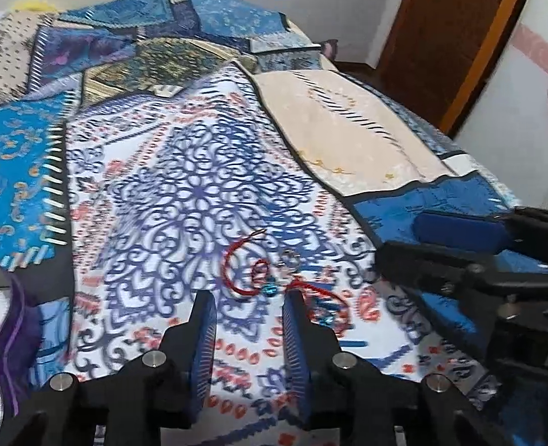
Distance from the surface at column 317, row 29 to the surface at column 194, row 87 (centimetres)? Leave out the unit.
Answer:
175.7
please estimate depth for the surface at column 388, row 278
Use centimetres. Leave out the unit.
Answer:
12.8
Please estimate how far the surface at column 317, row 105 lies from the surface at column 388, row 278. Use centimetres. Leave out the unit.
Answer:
21.2
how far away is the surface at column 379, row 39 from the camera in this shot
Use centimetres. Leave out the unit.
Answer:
184.3
